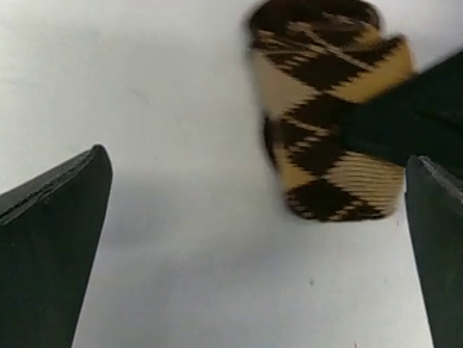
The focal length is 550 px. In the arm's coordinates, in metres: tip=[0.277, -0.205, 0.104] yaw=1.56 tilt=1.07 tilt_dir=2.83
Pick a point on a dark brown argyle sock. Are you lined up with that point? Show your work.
Dark brown argyle sock: pixel (323, 54)
Spot straight below the gripper: (157, 163)
Gap right in the picture: about 0.052 m
Gap up in the picture: about 0.045 m
Picture right, in the arm's axes = (cos(yaw), sin(yaw)) = (cos(1.56), sin(1.56)) = (0.011, 1.000)
Picture up, in the arm's axes = (-sin(yaw), cos(yaw)) = (-1.000, 0.011)
Move = gap right * picture right + gap up * picture up = 0.052 * (0.011, 1.000) + 0.045 * (-1.000, 0.011) = (-0.044, 0.052) m
Goal = tip + move = (0.277, -0.205) + (-0.044, 0.052) = (0.233, -0.153) m
Length of the move = sqrt((-0.044)^2 + 0.052^2) = 0.068 m
Lined up (within 0.02 m)? 0.068 >= 0.02, so no
